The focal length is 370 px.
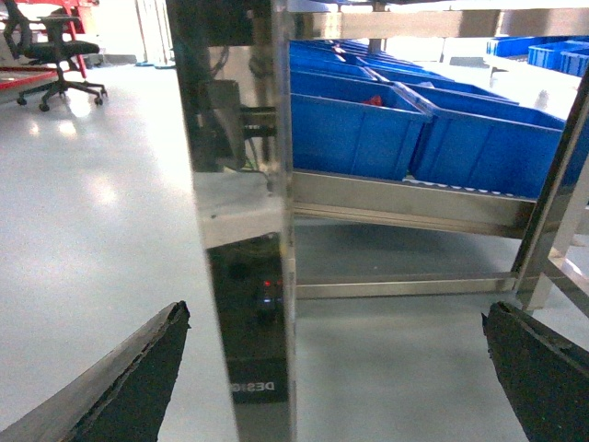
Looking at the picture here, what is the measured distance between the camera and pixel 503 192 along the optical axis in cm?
91.5

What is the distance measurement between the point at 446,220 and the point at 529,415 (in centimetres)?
83.9

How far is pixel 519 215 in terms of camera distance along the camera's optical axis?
874 mm

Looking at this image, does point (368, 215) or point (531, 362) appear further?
point (368, 215)

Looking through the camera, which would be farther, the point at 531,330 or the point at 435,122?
the point at 435,122

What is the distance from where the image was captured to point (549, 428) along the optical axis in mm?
78

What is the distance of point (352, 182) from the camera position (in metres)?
0.80

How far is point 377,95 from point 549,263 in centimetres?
62.4

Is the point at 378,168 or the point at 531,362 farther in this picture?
the point at 378,168

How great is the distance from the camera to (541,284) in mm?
816

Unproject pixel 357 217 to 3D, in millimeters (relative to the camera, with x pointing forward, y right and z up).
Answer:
(858, 130, 24)

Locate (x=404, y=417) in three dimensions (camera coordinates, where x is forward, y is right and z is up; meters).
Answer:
(0.669, 0.189, -0.348)

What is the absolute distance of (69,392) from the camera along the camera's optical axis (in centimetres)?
6.8

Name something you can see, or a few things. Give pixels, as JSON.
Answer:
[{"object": "shiny steel post", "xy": [244, 212]}]

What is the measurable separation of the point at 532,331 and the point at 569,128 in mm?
838

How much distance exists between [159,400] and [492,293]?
1061 millimetres

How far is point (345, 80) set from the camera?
105.3 cm

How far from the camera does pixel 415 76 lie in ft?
4.86
